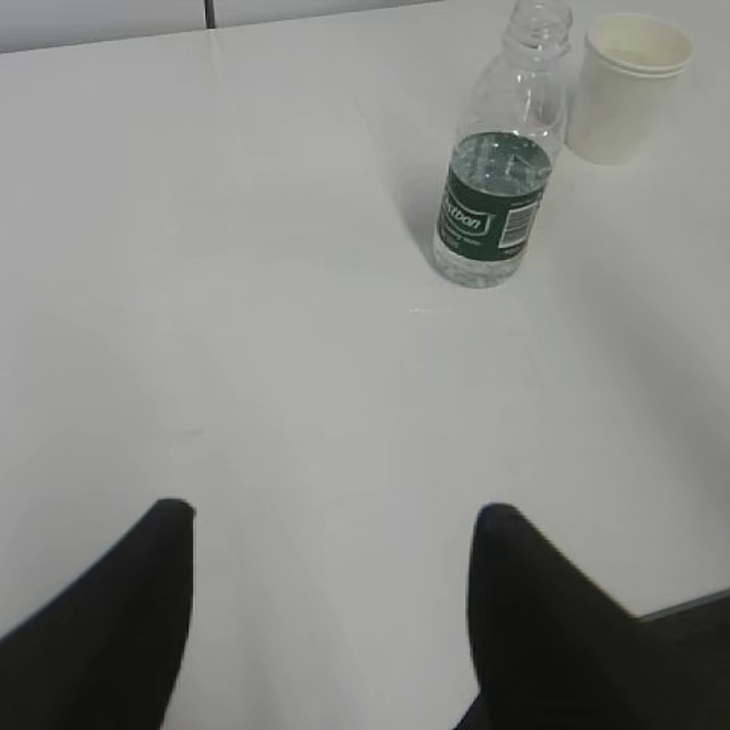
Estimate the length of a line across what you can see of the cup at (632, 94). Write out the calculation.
Physical size ~ 6.4 cm
Edge pixels: (582, 69), (663, 110)
Size in pixels = sqrt((663 - 582)**2 + (110 - 69)**2) = 91 px
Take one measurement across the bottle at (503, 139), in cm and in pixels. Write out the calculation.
Physical size ~ 5.5 cm
Edge pixels: (460, 125), (556, 158)
Size in pixels = sqrt((556 - 460)**2 + (158 - 125)**2) = 102 px
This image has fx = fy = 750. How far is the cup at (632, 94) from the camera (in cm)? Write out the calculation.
Depth = focal length * physical size / size in pixels = 750 * 6.4 / 91 = 52.7 cm
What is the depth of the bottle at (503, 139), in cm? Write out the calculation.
Depth = focal length * physical size / size in pixels = 750 * 5.5 / 102 = 40.4 cm
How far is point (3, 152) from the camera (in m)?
0.55
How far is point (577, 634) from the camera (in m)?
0.08
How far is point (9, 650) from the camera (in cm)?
7.7
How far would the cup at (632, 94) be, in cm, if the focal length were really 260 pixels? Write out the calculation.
Depth = focal length * physical size / size in pixels = 260 * 6.4 / 91 = 18.3 cm
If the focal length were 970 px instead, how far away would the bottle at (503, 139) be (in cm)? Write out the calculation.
Depth = focal length * physical size / size in pixels = 970 * 5.5 / 102 = 52.3 cm
